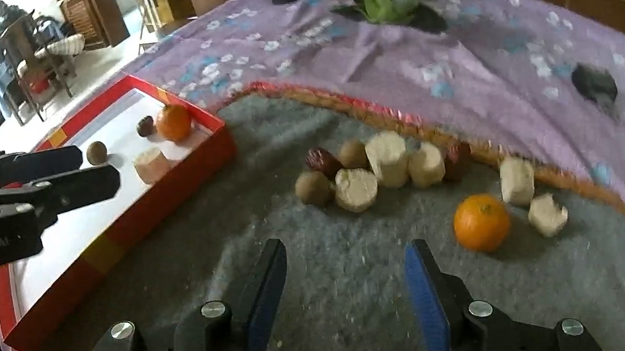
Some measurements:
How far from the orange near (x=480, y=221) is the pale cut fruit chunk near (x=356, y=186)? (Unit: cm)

7.9 centimetres

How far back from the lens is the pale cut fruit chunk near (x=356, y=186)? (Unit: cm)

20.1 centimetres

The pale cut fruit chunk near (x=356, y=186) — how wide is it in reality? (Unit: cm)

2.6 centimetres

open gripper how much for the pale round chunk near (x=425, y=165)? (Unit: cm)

2.3 centimetres

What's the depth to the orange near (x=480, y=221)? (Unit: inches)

6.4 inches

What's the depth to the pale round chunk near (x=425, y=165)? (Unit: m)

0.199 metres

